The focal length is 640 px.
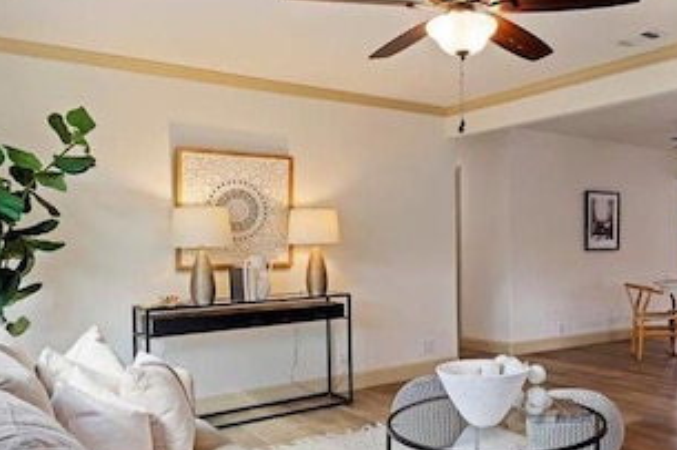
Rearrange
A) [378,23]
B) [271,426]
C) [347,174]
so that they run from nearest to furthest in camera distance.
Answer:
1. [378,23]
2. [271,426]
3. [347,174]

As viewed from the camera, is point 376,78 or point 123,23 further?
point 376,78

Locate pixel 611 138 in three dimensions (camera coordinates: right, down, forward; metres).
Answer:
(3.23, -1.03, 7.22)

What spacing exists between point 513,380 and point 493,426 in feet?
1.03

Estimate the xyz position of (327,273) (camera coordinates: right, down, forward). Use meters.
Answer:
(-0.05, 0.39, 5.09)

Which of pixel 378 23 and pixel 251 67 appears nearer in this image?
pixel 378 23

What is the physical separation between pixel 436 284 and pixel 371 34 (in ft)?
8.58

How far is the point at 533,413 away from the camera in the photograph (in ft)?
8.72

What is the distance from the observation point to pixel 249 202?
492 centimetres

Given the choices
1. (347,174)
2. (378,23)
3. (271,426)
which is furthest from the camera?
(347,174)

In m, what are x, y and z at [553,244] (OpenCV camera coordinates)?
(2.45, 0.23, 6.99)

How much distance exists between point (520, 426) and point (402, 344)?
2.86m

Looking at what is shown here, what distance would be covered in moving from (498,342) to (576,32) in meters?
3.96

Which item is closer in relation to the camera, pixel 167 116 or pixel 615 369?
pixel 167 116

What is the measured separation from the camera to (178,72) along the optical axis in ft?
15.5

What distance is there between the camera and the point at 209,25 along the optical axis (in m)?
3.88

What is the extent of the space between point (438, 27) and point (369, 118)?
9.05ft

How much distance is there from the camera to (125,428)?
2073mm

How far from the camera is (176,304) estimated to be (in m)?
4.43

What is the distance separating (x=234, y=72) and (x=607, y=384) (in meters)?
3.82

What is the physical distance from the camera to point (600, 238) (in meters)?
7.31

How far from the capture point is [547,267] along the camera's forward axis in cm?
693

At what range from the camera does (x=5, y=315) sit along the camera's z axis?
408cm
